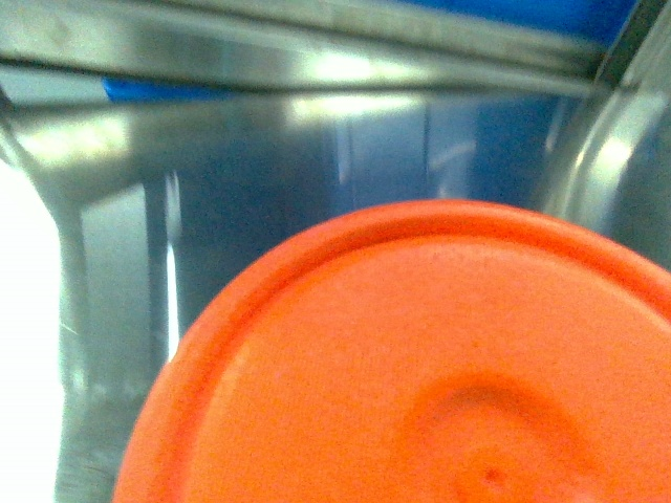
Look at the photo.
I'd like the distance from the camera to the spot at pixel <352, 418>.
I'd estimate 6.4 cm.
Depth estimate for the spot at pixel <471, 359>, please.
6.8 cm or so.
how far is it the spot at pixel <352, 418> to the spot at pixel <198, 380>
My estimate is 2.4 cm.
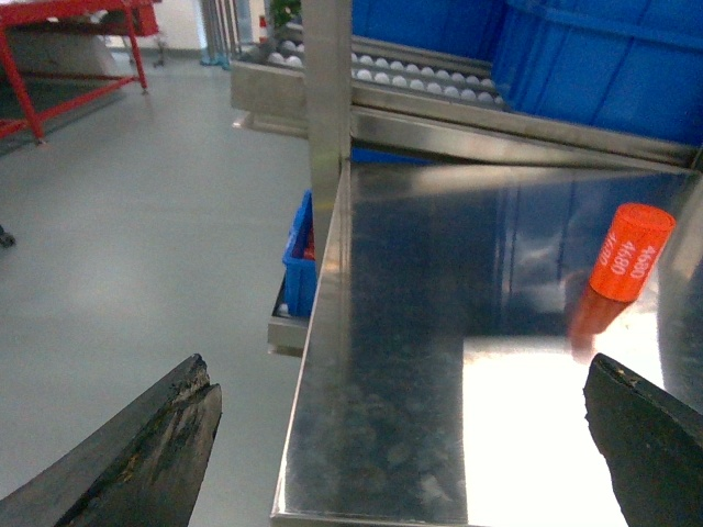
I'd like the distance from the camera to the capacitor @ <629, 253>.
I'd estimate 39.6 cm.
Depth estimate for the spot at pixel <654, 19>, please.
65.6 cm or so.
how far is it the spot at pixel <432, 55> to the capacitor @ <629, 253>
My estimate is 85.4 cm.
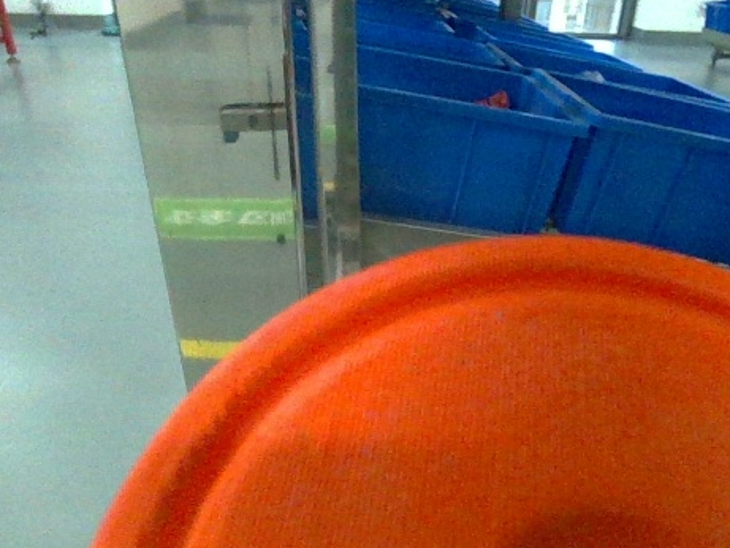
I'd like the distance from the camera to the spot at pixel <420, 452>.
I'd estimate 8.3 cm.
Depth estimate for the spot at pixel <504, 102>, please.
106.2 cm or so.
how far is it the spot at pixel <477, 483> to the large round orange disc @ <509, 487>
My estimate is 0.4 cm.
